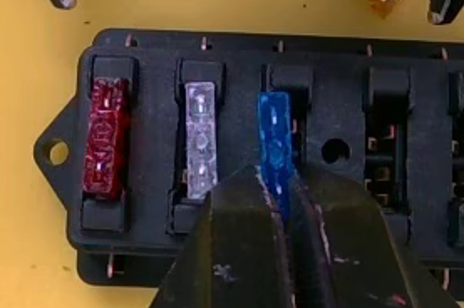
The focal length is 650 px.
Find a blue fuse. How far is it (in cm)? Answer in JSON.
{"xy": [275, 106], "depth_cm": 10.5}
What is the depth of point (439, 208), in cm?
11.1
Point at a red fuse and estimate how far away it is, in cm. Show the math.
Location: (108, 121)
Opposite edges: (101, 200), (112, 80)
Span in pixels = sqrt((112 - 101)**2 + (200 - 80)**2) = 121 px
True span ~ 2.0 cm
Distance = focal length * true span / span in pixels = 650 * 2.0 / 121 = 10.7 cm
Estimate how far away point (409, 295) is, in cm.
6.7
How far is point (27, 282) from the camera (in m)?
0.129
